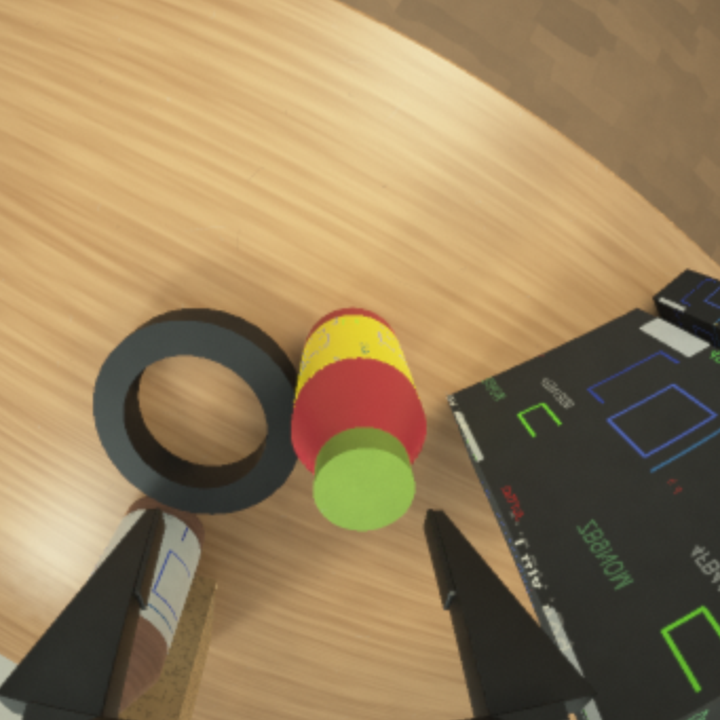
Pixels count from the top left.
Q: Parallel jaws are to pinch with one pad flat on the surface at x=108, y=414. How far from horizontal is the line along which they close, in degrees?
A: 90
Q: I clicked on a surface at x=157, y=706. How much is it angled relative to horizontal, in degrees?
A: 90
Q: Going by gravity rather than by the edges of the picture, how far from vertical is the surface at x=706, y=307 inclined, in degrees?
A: 0
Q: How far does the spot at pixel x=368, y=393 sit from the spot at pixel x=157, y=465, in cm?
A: 15.4
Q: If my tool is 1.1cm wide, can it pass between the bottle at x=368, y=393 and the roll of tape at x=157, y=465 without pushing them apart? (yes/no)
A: no
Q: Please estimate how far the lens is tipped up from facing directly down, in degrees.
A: 20
